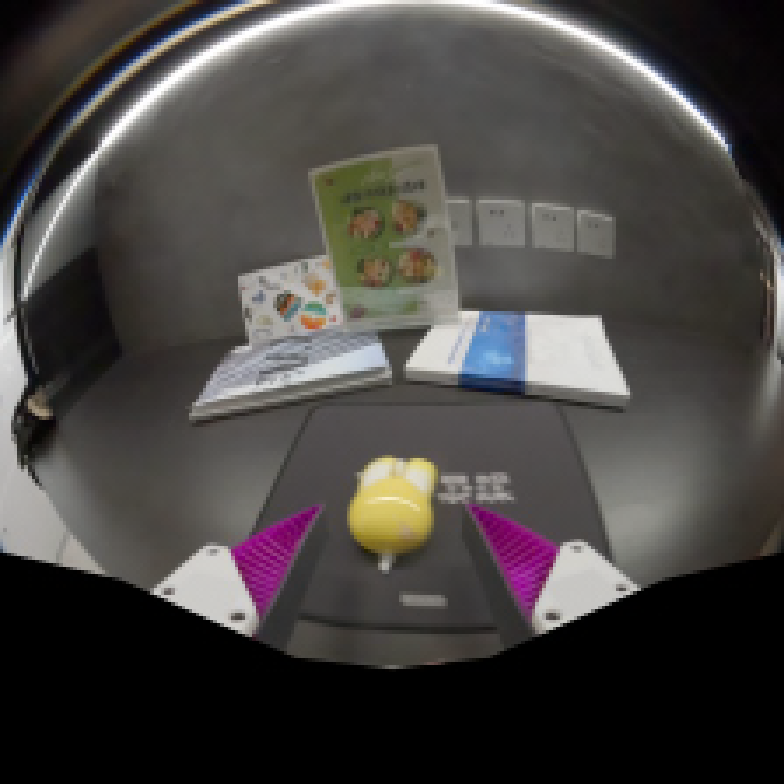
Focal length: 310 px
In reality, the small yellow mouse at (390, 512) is 5.5 centimeters wide.
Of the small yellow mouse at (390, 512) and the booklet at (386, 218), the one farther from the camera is the booklet.
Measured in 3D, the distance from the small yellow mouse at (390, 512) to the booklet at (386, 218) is 43.0 centimeters.
